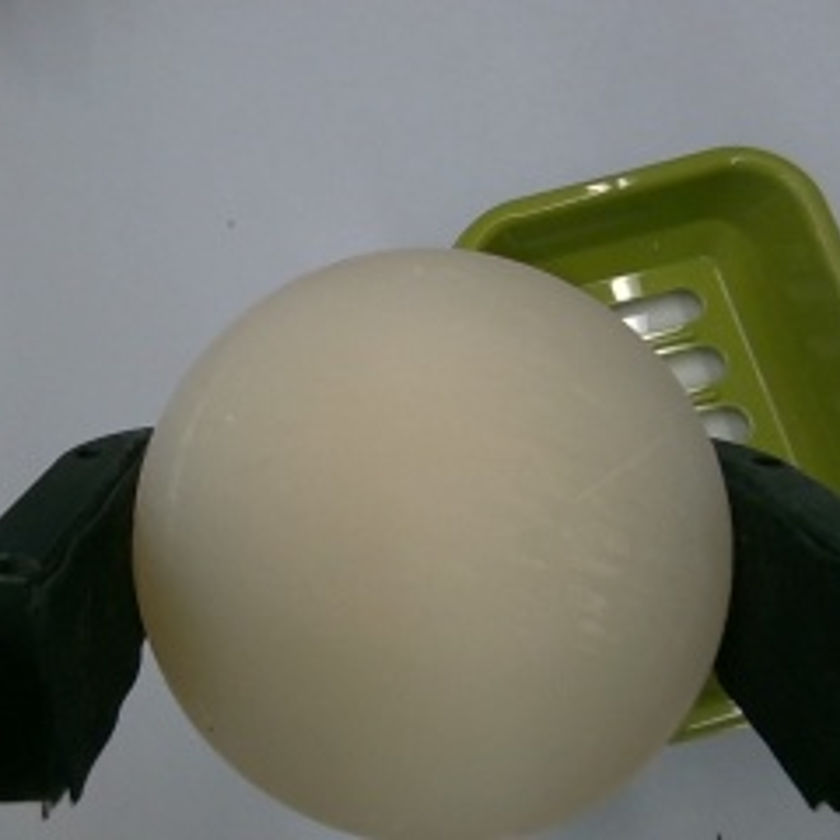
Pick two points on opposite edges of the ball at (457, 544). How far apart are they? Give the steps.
True span ≈ 6.3 cm
Endpoints: (134, 544), (729, 544)
Span in the image = 729 − 134 = 595 px
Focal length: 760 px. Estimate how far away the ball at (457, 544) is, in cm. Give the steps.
Distance = focal length × true span ÷ span in the image = 760 × 6.3 ÷ 595 = 8.0 cm
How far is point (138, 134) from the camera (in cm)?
25.1
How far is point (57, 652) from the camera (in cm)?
6.8
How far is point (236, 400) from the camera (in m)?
0.080
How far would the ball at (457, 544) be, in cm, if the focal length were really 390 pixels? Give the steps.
Distance = focal length × true span ÷ span in the image = 390 × 6.3 ÷ 595 = 4.1 cm
